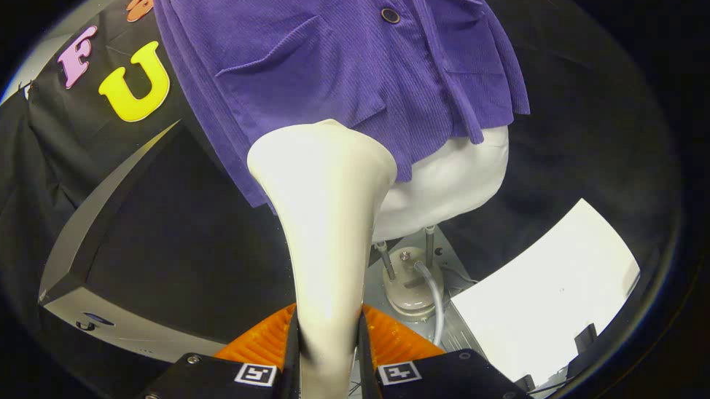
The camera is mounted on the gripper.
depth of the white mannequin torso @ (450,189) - 33 cm
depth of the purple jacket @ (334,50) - 19 cm
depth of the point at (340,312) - 11 cm
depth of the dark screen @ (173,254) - 18 cm
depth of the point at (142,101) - 51 cm
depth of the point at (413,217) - 36 cm
